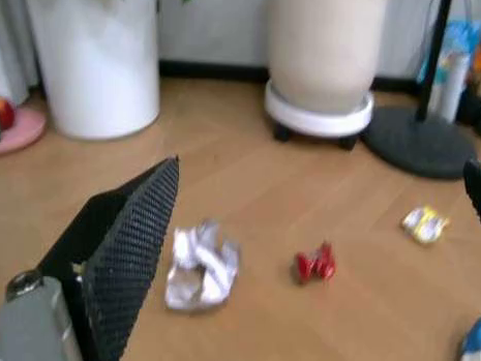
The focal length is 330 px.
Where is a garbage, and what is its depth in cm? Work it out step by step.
Position in the image: (204, 268)
Opposite edges: (173, 261), (237, 271)
Span in the image = √((237 − 173)² + (271 − 261)²) = 65 px
Real span ≈ 12.8 cm
Distance from the camera = focal length × real span / span in the image = 330 × 12.8 / 65 = 65.0 cm
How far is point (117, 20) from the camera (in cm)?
96.1
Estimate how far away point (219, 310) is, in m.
0.651
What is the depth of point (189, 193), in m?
0.909
